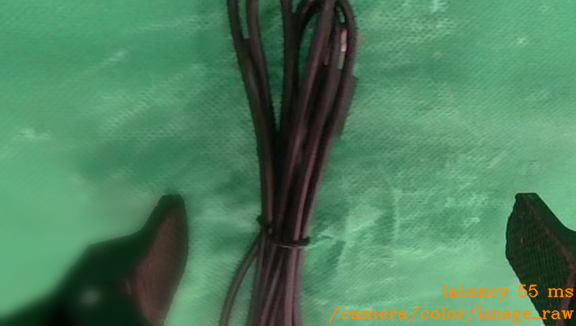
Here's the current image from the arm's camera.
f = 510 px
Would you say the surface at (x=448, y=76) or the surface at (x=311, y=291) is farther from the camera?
surface at (x=311, y=291)
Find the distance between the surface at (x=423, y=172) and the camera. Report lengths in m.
0.150
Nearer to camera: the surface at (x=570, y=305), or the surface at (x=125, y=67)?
surface at (x=570, y=305)
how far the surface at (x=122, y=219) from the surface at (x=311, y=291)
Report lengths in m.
0.063
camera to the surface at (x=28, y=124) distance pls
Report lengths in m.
0.135
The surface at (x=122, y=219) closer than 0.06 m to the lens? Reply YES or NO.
NO.
